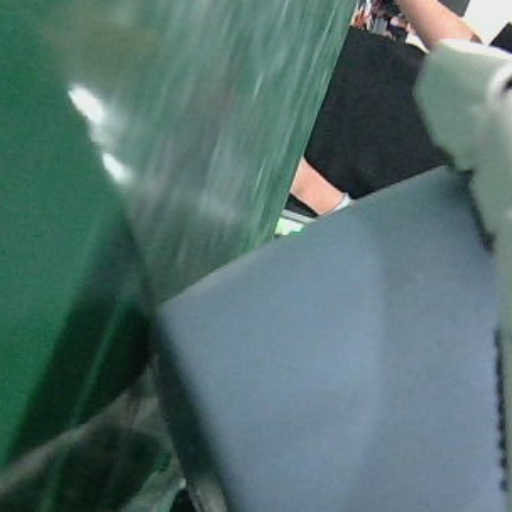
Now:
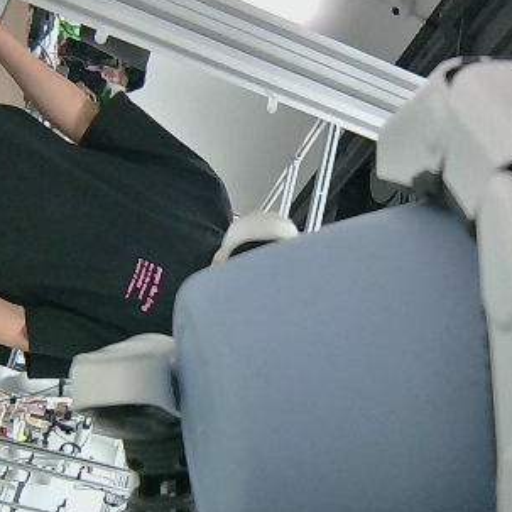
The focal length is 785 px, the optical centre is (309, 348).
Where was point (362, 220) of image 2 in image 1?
moved
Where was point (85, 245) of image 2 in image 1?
hidden
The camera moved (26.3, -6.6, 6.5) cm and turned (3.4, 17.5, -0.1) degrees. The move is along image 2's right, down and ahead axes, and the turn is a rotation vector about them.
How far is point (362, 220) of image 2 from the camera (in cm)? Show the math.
In image 1: it moved, so can't triangulate
Estimated depth ≈ 11.6 cm
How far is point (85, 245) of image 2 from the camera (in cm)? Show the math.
In image 1: hidden, so can't triangulate
Estimated depth ≈ 137.4 cm
